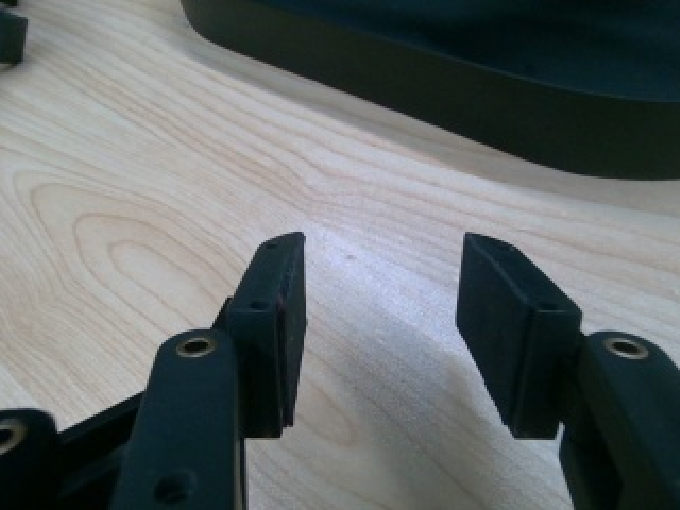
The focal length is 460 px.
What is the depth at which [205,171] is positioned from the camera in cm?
17.0

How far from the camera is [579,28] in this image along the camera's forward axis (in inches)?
7.23

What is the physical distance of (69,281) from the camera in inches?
5.92

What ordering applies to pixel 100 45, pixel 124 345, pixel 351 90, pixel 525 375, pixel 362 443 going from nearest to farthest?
1. pixel 525 375
2. pixel 362 443
3. pixel 124 345
4. pixel 351 90
5. pixel 100 45

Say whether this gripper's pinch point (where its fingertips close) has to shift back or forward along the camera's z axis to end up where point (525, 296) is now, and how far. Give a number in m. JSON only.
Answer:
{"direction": "back", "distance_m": 0.038}

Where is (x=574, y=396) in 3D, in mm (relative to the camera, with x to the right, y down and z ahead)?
(36, 21, 69)

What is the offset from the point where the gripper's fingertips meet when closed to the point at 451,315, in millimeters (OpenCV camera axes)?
(20, 10, 14)

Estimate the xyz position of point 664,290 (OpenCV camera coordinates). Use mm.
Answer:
(87, 9, 122)

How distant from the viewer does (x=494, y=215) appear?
0.467 feet

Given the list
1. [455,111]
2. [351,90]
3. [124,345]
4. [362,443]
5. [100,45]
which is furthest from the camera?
[100,45]

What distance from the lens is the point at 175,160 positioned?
176 millimetres

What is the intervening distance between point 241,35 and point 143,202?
0.286ft

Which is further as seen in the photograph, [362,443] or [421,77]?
[421,77]

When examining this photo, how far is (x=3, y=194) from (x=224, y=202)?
9.2 centimetres

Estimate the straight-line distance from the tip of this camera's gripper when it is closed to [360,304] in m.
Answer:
0.02

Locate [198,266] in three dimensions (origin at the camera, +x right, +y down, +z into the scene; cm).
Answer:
(-4.5, 0.4, 14.7)

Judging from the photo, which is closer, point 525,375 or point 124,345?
point 525,375

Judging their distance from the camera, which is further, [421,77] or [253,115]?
[253,115]

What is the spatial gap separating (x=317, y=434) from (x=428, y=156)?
0.10m

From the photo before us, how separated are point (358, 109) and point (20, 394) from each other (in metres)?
0.14

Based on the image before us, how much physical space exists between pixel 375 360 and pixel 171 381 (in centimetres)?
6.9

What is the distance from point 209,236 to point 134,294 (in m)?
0.03

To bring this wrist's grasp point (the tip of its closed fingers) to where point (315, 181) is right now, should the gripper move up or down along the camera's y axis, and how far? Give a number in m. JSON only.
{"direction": "up", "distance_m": 0.032}

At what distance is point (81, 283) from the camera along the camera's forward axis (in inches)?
5.86

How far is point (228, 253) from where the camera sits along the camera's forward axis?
14.8cm

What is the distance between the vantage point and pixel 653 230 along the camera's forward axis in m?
0.13

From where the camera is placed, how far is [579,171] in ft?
0.48
